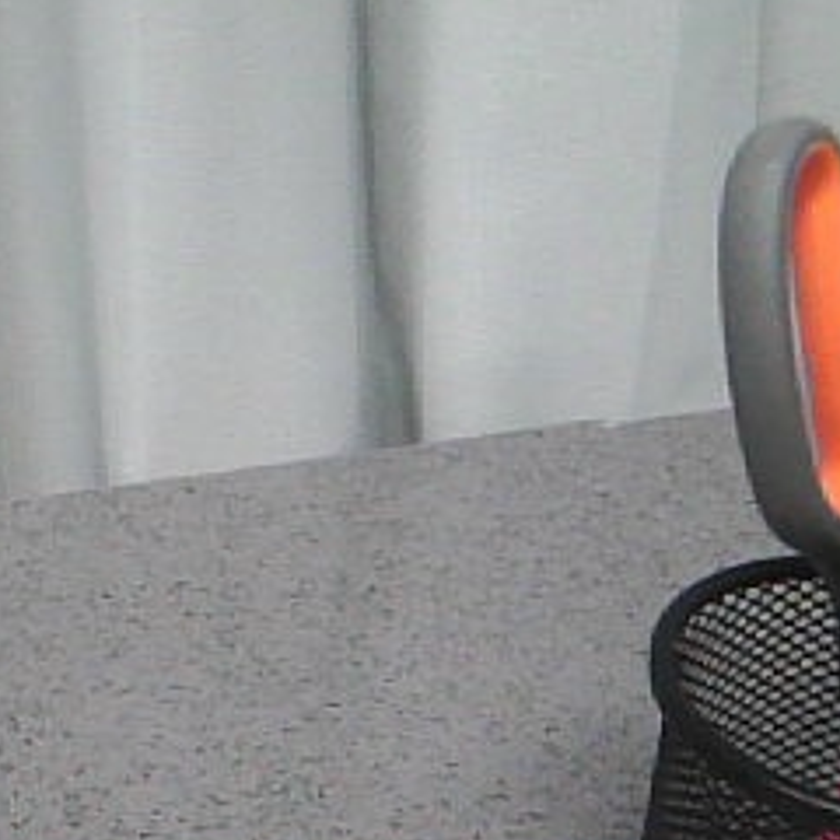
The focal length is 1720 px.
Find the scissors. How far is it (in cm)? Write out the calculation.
Pixel: (831, 236)
Endpoints: (834, 138), (834, 582)
Apparent size = 582 - 138 = 444 px
Physical size ≈ 7.2 cm
Distance = focal length × physical size / apparent size = 1720 × 7.2 / 444 = 27.9 cm
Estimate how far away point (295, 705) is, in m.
0.474
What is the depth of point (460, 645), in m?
0.498
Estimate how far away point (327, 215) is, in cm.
56.4
